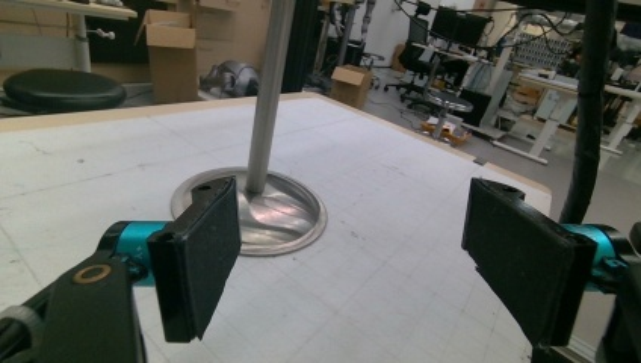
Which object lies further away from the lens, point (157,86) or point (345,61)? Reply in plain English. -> Point (345,61) is the more distant one.
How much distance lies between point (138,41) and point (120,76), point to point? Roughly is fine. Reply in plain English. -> Approximately 1 foot.
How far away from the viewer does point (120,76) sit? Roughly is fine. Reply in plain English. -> It's roughly 8 feet from the lens.
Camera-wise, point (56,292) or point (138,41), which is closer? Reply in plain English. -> Point (56,292), it seems.
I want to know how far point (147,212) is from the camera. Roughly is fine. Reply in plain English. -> The camera is 1 foot from point (147,212).
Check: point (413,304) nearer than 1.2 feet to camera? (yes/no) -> yes
